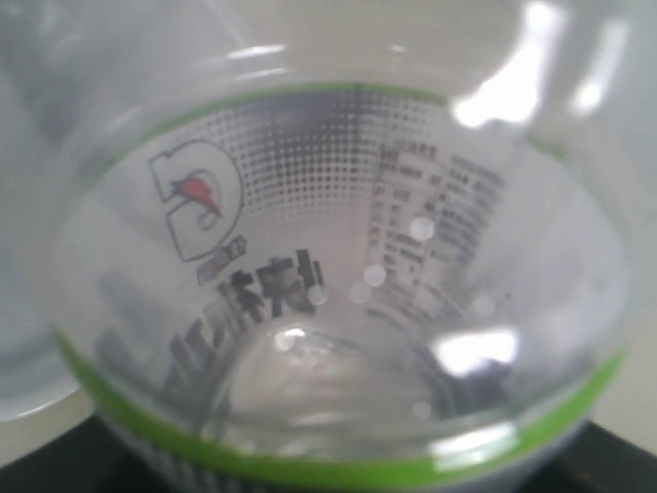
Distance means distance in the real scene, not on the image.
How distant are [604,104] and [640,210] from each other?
8.1cm

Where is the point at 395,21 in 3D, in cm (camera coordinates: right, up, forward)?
(4.7, 14.1, 34.9)

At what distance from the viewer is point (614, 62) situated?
1.168 ft

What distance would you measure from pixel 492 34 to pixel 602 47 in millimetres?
75

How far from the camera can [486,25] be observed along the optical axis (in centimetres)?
38.0

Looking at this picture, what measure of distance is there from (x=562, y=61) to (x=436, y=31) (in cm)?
9.8

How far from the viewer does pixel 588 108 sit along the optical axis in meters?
0.371

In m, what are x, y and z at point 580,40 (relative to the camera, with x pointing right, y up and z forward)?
(0.183, 0.134, 0.368)

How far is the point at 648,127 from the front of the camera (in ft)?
1.154

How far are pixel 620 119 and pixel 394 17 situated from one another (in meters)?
0.177

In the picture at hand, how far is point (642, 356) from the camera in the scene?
0.285 metres

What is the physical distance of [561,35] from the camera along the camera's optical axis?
0.375 meters

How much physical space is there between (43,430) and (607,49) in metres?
0.394

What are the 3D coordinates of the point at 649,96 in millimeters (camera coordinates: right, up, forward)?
(217, 87, 344)

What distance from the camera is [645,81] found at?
343 mm

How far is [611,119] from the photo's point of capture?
369 mm

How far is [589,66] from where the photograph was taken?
0.369m

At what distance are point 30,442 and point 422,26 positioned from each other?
330 mm
